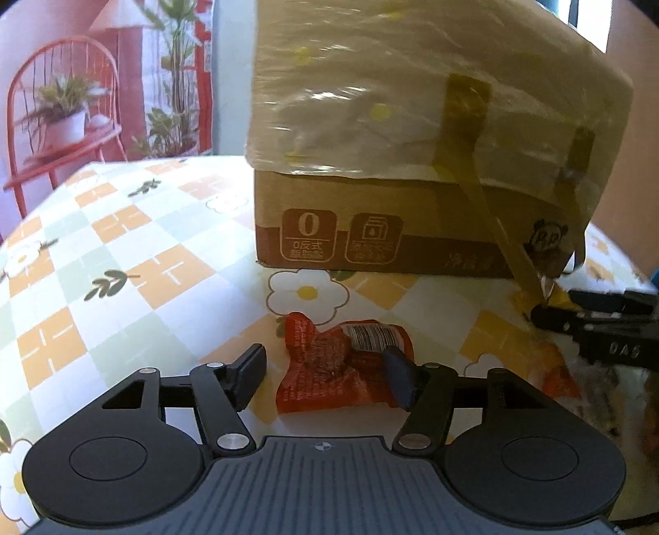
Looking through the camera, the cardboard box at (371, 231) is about 18.6 cm away.
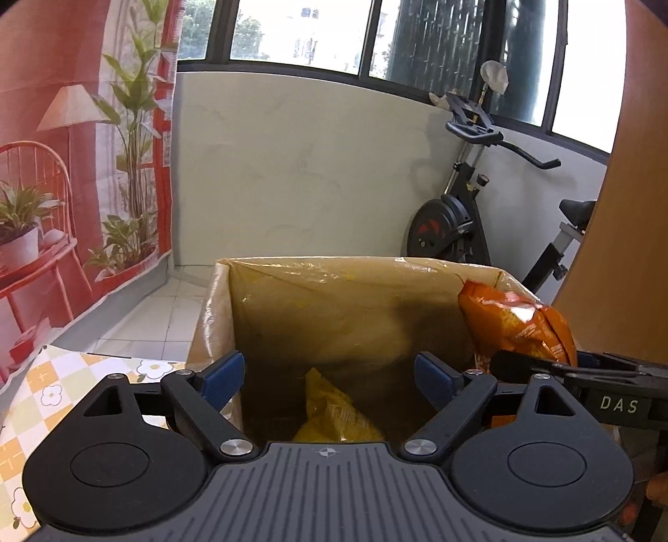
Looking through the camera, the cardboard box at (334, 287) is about 24.4 cm away.
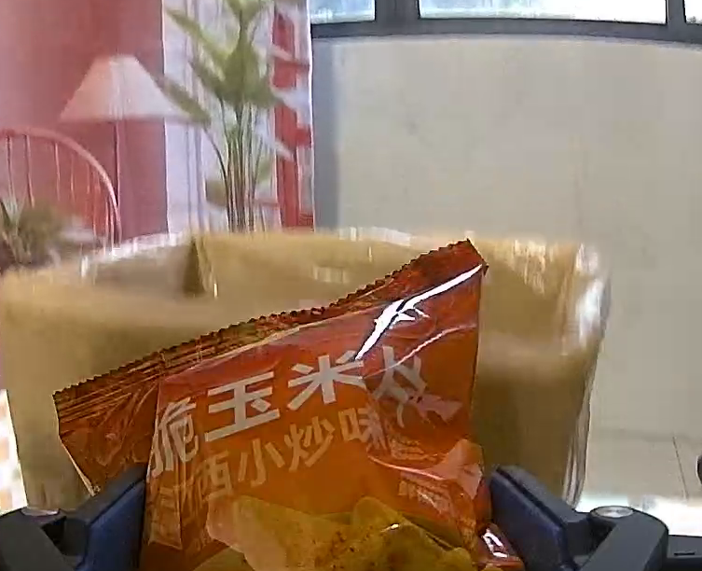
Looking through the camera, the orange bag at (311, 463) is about 11.8 cm away.
